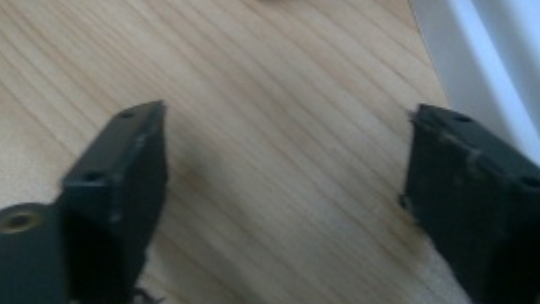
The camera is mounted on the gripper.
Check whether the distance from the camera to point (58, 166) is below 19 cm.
yes
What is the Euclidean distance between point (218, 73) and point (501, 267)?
About 8.0 cm.
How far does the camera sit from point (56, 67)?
The camera is 11.9 cm from point (56, 67).
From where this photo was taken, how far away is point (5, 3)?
About 12.6 cm from the camera.
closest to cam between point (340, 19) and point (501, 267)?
The closer one is point (501, 267).
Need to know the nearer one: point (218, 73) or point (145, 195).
Point (145, 195) is closer.
